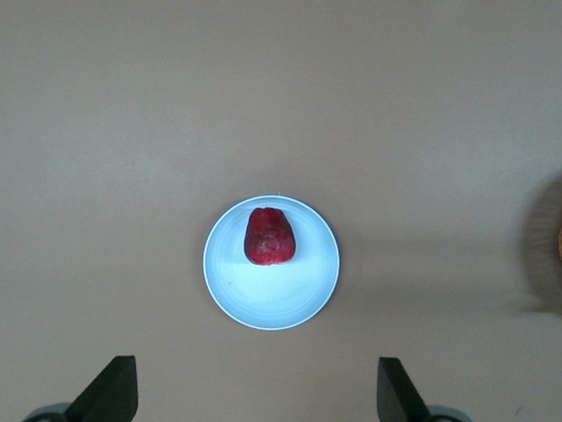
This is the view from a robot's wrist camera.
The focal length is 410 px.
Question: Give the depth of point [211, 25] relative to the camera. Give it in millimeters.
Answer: ~602 millimeters.

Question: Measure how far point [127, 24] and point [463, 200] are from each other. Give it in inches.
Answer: ~22.1 inches.

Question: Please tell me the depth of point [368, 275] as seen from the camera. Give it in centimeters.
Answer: ~62.2 centimeters.

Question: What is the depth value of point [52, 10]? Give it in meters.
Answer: ~0.597 meters.

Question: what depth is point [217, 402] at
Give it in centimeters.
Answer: ~62.5 centimeters.

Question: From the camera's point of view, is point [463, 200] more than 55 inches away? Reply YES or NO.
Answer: NO.

